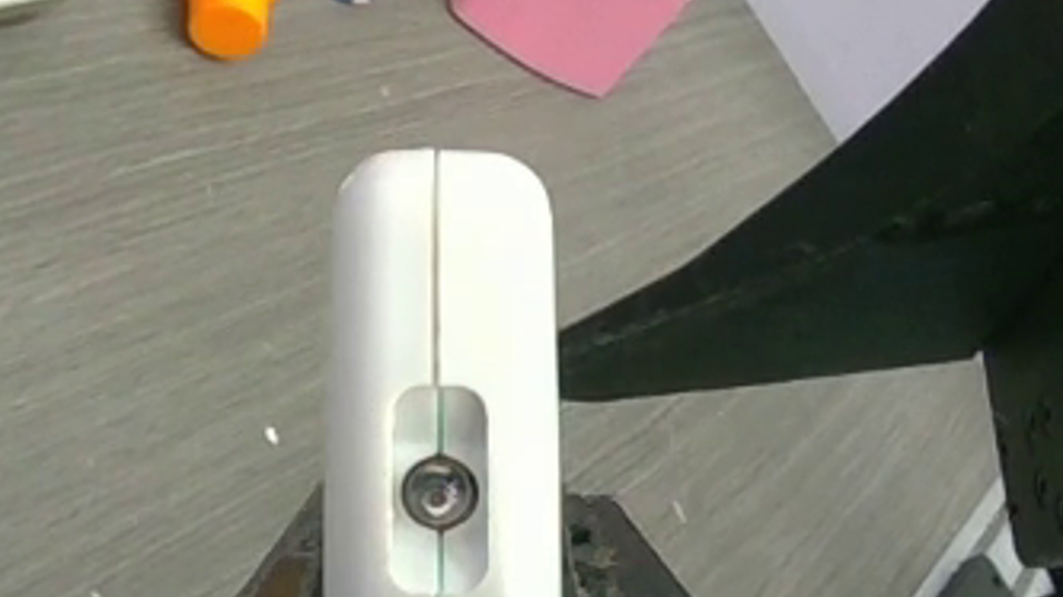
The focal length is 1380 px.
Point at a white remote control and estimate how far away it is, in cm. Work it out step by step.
Location: (442, 432)
Opposite edges: (324, 518), (560, 518)
Apparent size = 560 − 324 = 236 px
Actual size ≈ 1.6 cm
Distance from the camera = focal length × actual size / apparent size = 1380 × 1.6 / 236 = 9.4 cm
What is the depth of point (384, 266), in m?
0.098
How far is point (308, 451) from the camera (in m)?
0.412
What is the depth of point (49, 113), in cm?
40.3
